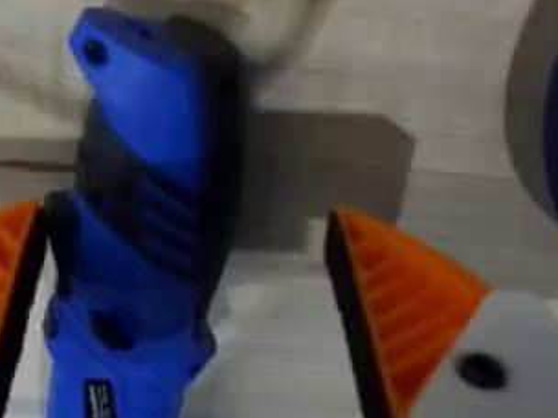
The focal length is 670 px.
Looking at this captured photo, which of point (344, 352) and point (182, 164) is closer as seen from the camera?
point (182, 164)

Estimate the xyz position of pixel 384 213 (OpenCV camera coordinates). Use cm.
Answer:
(3.4, 0.1, 22.9)

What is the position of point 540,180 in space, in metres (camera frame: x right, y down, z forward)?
(0.081, -0.009, 0.227)

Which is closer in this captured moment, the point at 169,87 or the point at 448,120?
the point at 169,87

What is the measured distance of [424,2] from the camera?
192 mm

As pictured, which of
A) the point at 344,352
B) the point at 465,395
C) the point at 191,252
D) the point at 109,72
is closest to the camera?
the point at 465,395

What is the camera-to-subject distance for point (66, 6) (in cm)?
18.3

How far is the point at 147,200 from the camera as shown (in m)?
0.177

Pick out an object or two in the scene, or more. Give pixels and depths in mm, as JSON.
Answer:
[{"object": "screwdriver", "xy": [134, 248], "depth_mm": 184}]

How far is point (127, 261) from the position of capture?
0.186 m

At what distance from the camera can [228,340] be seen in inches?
10.04

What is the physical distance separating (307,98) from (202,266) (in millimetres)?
59

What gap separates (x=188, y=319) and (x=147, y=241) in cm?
3.3

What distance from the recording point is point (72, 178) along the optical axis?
21.3 centimetres

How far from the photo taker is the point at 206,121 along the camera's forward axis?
0.170 metres

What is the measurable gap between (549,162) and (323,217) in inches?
2.65

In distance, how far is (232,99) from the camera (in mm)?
177
